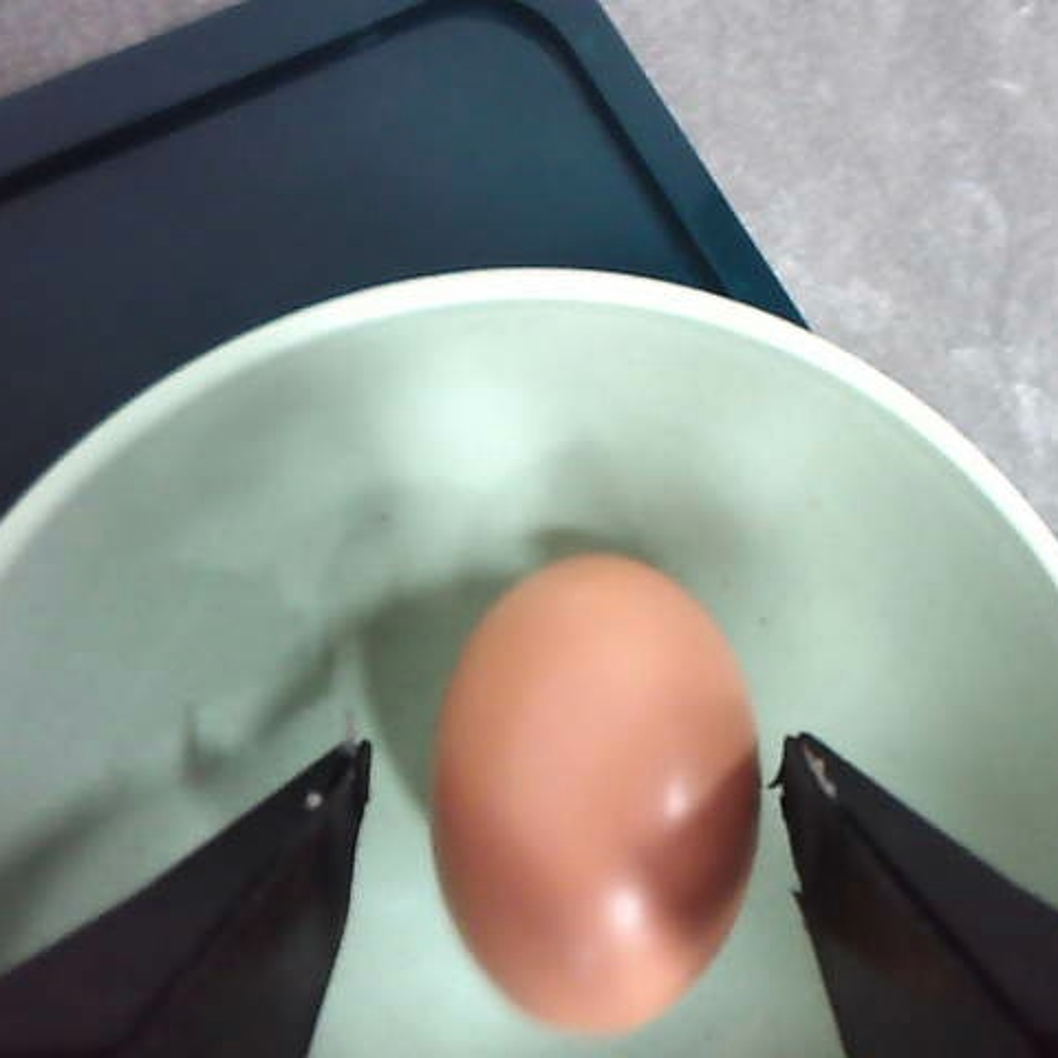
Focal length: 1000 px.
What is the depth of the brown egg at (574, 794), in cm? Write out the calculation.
Actual size: about 3.9 cm
Edges: (430, 794), (761, 794)
Size in the image = 761 - 430 = 331 px
Distance from the camera = focal length * actual size / size in the image = 1000 * 3.9 / 331 = 11.8 cm
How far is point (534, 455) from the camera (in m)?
0.139
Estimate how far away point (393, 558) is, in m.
0.148
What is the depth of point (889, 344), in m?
0.193
